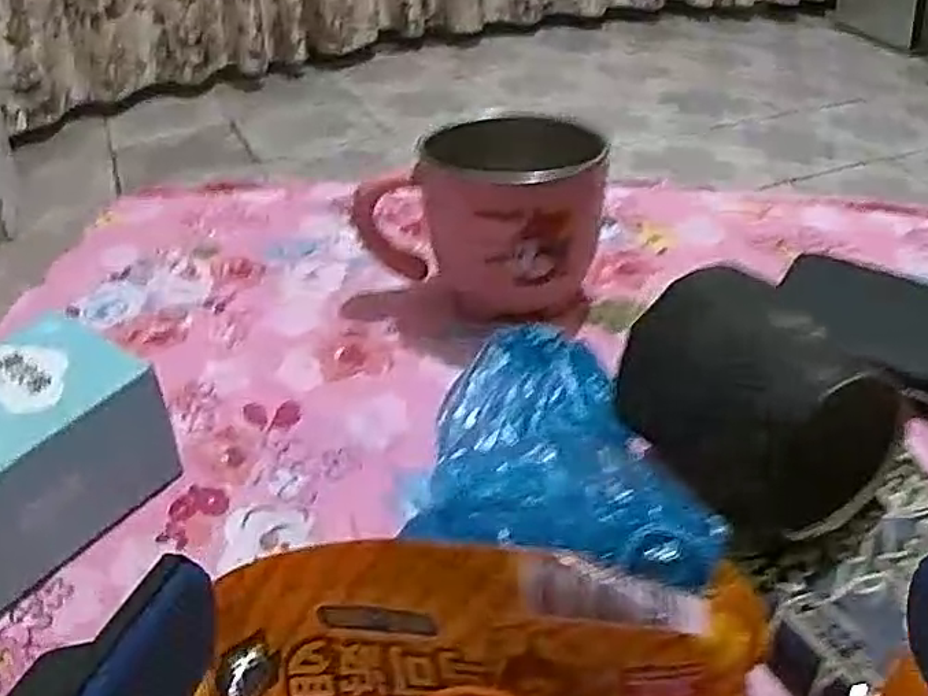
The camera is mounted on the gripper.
Would the black cup have a bigger row number than the pink mug in an image array where row 0 is the top? -> yes
Suppose this picture is shown in a mirrored, selfie-style preview. Does the black cup appear on the left or right side of the pink mug? -> left
After a horizontal flip of the picture, would the pink mug sit further to the right or left than the black cup? -> right
